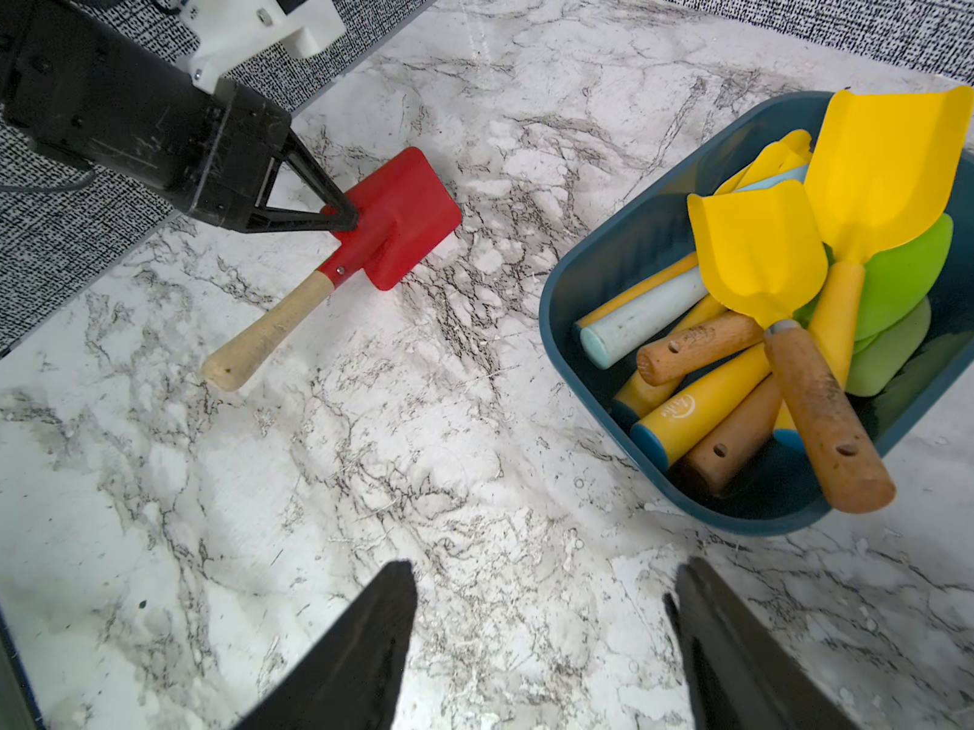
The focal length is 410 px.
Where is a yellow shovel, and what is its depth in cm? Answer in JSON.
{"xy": [881, 173], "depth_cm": 23.6}
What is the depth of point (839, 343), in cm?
20.5
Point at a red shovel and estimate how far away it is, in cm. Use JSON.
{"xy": [410, 214], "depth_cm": 30.6}
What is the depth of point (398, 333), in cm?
30.6
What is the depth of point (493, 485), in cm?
25.0
